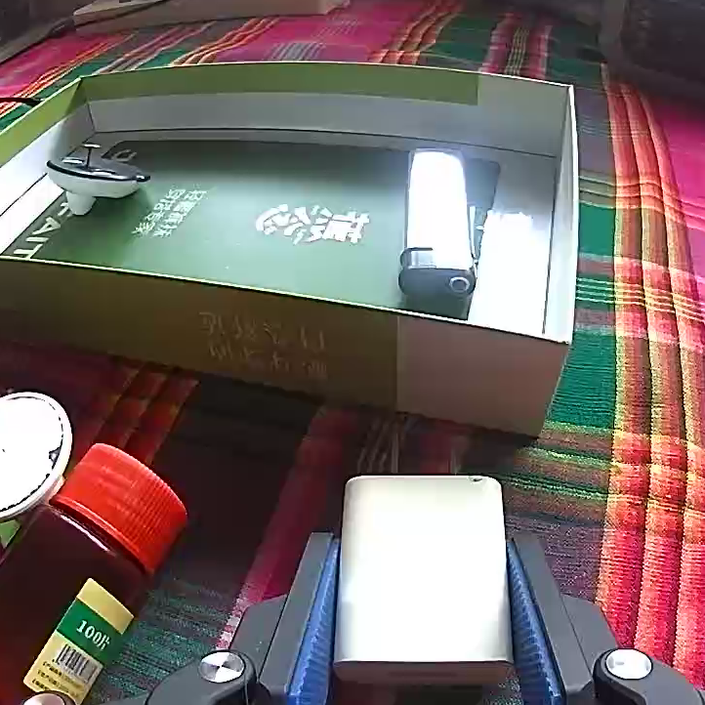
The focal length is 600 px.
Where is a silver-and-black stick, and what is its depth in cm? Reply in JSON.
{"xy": [440, 235], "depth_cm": 18.2}
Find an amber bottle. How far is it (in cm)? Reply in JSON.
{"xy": [69, 577], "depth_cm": 9.5}
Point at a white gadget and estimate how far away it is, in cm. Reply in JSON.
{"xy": [94, 177], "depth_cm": 19.4}
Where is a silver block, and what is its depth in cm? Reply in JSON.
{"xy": [426, 577], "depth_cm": 10.9}
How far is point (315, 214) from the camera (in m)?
0.208
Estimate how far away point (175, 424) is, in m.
0.152
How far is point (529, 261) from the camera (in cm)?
19.3
